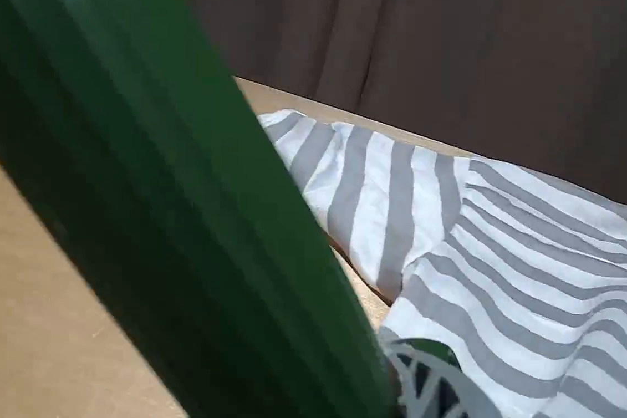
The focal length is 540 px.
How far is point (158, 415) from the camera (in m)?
0.159
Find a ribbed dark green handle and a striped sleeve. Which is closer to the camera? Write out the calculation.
Ribbed dark green handle: at (78, 61), depth ~ 5.4 cm
Striped sleeve: at (384, 198), depth ~ 28.9 cm
Depths: 5.4 < 28.9
Closer to the camera: ribbed dark green handle
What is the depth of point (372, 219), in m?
0.269
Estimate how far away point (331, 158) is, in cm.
31.0
